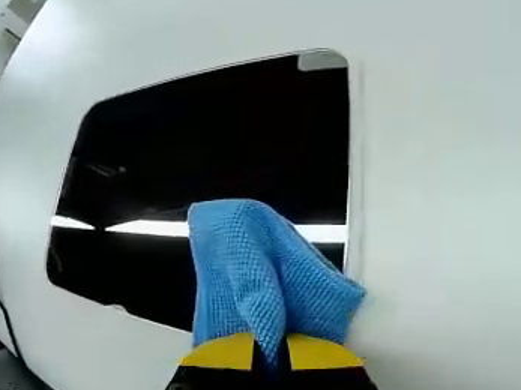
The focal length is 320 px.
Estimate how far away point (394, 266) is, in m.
0.121
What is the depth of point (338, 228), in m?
0.130
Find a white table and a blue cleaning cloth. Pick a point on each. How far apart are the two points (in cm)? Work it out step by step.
White table: at (506, 54), depth ≈ 12.0 cm
Blue cleaning cloth: at (263, 275), depth ≈ 10.6 cm
Difference across the image ≈ 17.4 cm
Depth difference = 12.0 - 10.6 = 1.4 cm
Straight-line distance = sqrt(difference across the image^2 + depth difference^2) = sqrt(17.4^2 + 1.4^2) = 17.5 cm
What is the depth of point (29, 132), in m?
0.319
